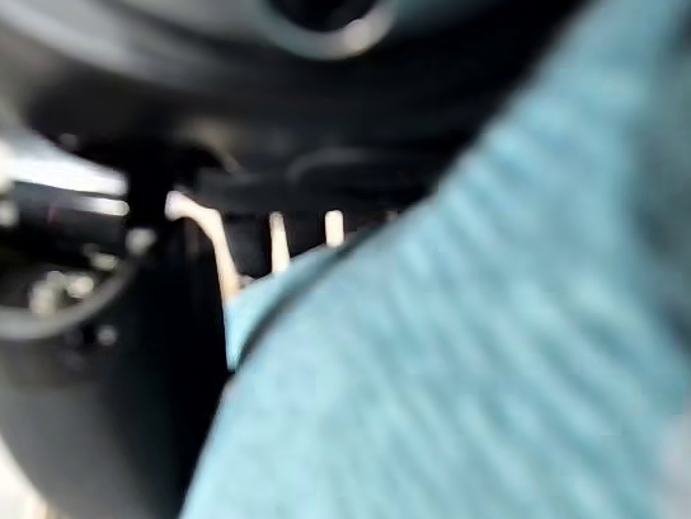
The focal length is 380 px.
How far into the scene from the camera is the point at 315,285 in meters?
0.074

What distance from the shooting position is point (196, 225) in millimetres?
78

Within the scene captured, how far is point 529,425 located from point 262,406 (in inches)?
1.75

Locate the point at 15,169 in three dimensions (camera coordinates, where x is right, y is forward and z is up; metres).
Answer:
(-0.052, 0.063, 0.014)

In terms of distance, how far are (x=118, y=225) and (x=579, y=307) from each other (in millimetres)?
68

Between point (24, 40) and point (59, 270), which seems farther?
point (59, 270)

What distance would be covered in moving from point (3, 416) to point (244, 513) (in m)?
0.047

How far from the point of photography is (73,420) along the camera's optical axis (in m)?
0.066

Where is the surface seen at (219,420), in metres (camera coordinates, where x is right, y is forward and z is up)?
(-0.025, 0.075, -0.032)

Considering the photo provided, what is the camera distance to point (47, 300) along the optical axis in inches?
2.46

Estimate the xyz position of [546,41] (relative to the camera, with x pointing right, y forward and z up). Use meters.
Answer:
(0.023, 0.044, 0.024)

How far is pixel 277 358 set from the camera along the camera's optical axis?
7.0 cm

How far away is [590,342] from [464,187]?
0.025m

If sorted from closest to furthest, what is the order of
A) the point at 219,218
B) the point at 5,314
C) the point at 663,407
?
the point at 663,407
the point at 5,314
the point at 219,218

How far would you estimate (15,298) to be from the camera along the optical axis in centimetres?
6.4

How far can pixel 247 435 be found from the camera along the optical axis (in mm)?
67

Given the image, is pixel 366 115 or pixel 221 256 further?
pixel 221 256

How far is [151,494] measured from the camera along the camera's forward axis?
0.252 ft

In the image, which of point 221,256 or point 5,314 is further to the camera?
point 221,256

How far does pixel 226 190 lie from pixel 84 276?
0.093 feet

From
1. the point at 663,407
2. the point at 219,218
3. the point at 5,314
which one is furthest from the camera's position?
the point at 219,218

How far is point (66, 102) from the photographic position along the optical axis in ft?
0.172
